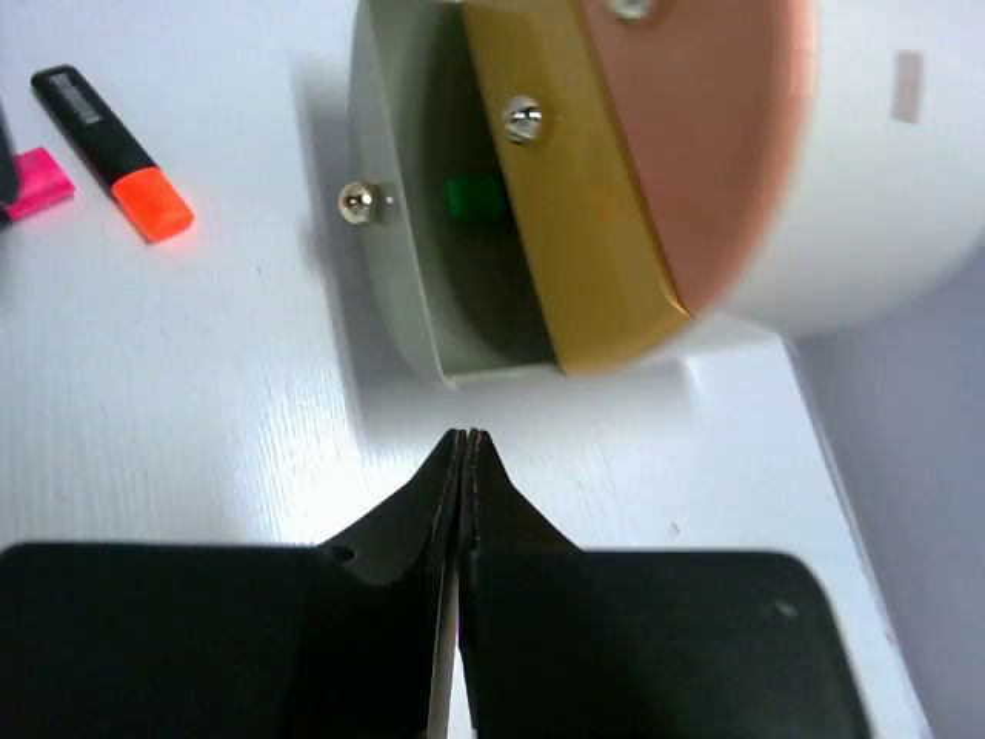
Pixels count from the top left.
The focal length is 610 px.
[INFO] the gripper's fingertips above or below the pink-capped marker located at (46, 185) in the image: below
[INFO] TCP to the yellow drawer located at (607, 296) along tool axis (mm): 105
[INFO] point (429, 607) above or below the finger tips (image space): below
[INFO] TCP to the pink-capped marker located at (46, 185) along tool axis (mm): 179
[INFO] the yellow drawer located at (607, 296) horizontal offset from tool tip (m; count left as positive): -0.053
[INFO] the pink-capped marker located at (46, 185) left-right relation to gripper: left
